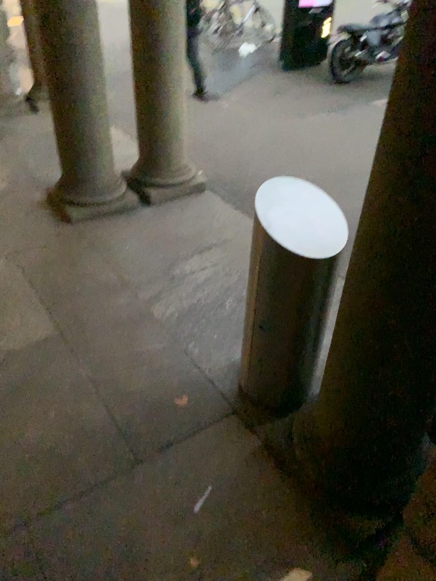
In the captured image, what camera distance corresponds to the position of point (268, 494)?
1.97m

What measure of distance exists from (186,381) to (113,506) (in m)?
0.72

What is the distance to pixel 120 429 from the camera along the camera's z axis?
7.25 ft

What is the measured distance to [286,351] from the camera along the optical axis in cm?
212

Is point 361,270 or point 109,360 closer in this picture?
point 361,270

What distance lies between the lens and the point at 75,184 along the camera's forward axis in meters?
3.79

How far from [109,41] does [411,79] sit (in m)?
2.83

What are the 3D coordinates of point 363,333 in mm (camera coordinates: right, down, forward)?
(470, 159, 1543)

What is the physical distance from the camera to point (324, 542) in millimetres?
1812

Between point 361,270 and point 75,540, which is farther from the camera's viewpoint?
point 75,540

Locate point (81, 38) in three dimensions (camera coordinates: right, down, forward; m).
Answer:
(-0.91, -1.65, 3.23)

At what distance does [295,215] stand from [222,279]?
1.37 metres

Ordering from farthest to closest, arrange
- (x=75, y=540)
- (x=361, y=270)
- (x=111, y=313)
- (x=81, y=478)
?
(x=111, y=313)
(x=81, y=478)
(x=75, y=540)
(x=361, y=270)

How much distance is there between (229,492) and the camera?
1972 millimetres

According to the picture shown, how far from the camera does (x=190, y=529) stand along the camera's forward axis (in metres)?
1.84

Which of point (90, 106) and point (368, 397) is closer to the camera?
point (368, 397)

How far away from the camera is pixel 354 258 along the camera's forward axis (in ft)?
4.98

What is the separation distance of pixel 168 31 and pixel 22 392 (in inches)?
107

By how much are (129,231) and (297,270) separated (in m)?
2.10

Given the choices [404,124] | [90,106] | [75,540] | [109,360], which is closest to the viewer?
[404,124]

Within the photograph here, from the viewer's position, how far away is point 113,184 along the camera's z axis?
154 inches

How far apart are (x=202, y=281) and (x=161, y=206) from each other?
3.75 feet

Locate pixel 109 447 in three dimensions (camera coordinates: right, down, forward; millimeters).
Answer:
(-479, 721, 2127)
